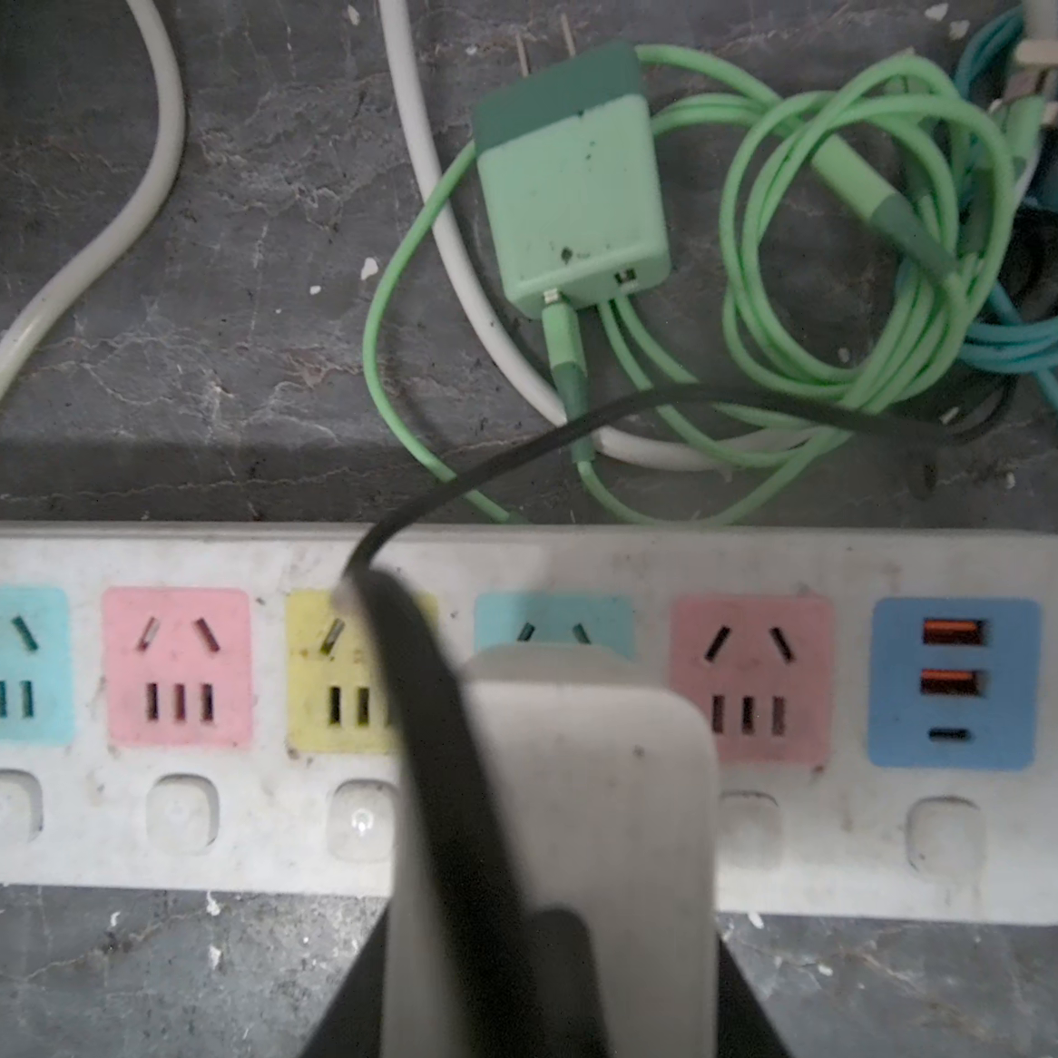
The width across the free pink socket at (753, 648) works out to 3.4 cm.
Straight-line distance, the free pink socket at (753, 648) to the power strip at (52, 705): 15.5 cm.
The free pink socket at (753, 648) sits 12.8 cm from the camera.
